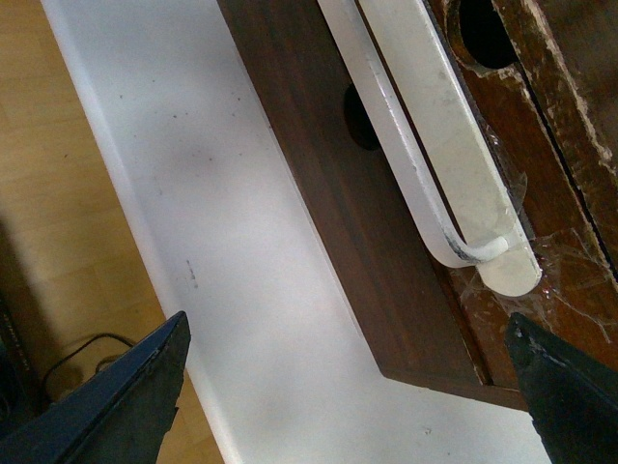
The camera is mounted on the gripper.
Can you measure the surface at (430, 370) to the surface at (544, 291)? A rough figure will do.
11cm.
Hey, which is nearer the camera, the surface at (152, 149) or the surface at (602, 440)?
The surface at (602, 440).
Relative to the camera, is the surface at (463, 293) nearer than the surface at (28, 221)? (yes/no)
Yes.
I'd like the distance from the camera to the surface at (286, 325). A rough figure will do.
29cm.
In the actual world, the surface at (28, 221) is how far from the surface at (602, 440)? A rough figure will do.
107cm.
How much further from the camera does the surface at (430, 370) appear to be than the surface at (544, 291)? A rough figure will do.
8cm.
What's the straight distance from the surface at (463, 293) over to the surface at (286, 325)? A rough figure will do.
14cm.
